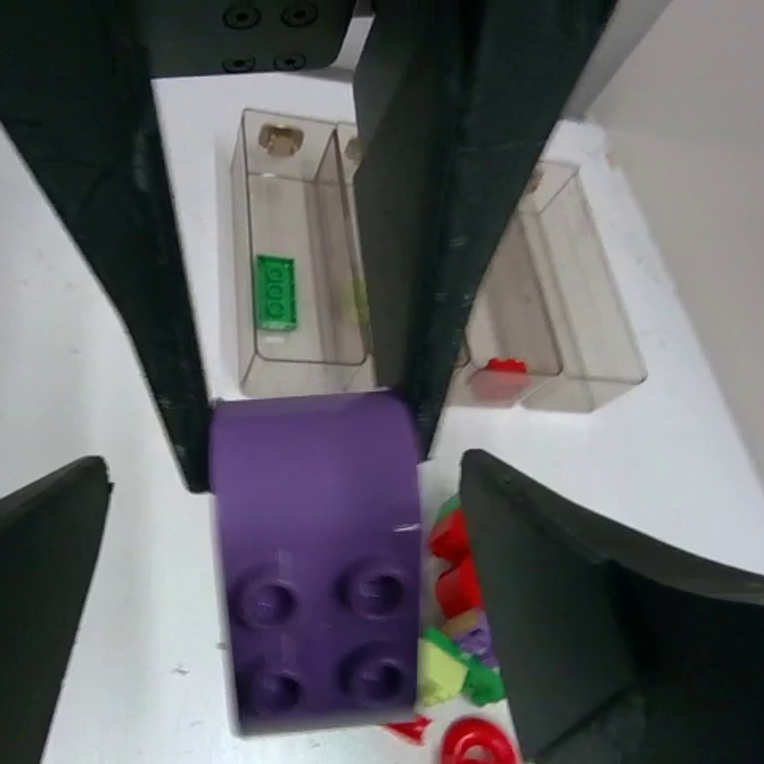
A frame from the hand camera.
Q: how far to the purple lego located at (314, 486) from the fingertips
Use cm.
A: 5.2 centimetres.
